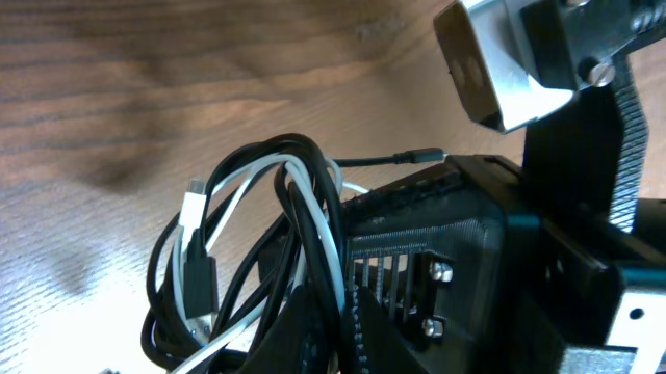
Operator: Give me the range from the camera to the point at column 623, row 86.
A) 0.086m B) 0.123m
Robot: A
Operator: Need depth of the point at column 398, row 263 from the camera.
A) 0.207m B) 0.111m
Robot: B
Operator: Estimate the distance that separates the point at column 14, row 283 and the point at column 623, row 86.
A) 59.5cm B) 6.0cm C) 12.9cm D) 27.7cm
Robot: D
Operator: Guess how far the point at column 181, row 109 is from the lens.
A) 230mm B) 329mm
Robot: A
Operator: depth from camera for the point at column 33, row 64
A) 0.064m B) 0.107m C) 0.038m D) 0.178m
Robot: D
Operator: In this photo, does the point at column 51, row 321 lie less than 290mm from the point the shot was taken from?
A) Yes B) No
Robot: A
